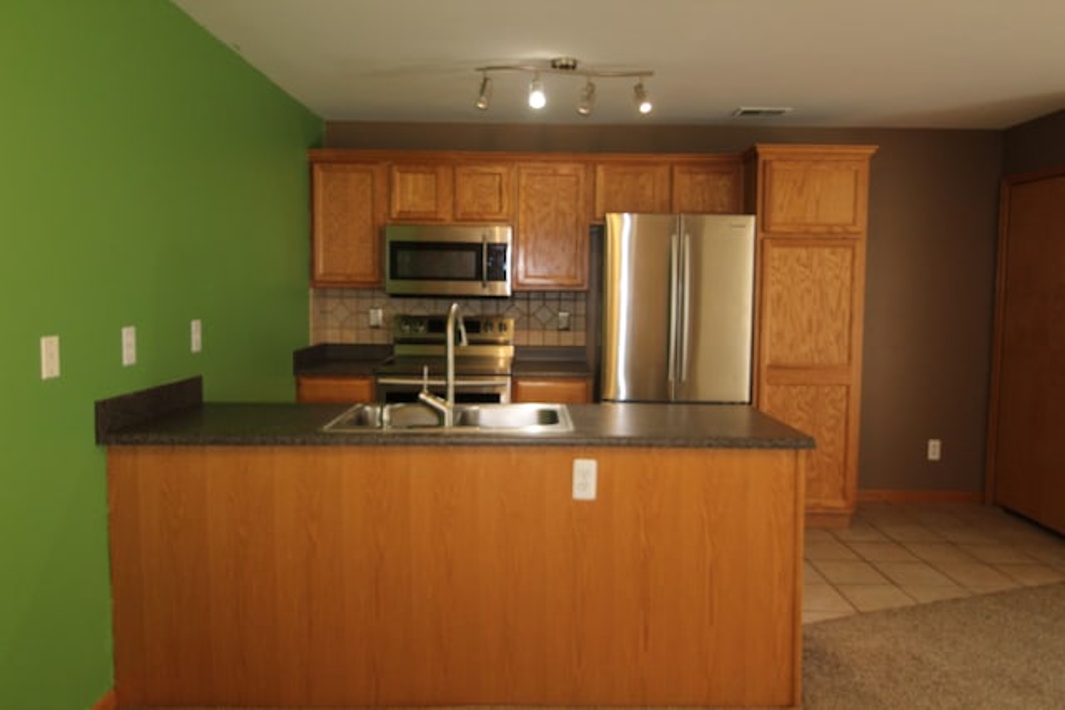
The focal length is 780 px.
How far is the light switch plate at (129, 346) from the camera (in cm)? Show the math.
Edges: (128, 325), (129, 366)
True size ≈ 13.2 cm
Size in pixels = √((129 - 128)² + (366 - 325)²) = 41 px
Depth = focal length · true size / size in pixels = 780 · 13.2 / 41 = 251.1 cm
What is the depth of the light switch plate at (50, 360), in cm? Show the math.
Edges: (49, 335), (50, 379)
True size ≈ 11.9 cm
Size in pixels = √((50 - 49)² + (379 - 335)²) = 44 px
Depth = focal length · true size / size in pixels = 780 · 11.9 / 44 = 211.0 cm
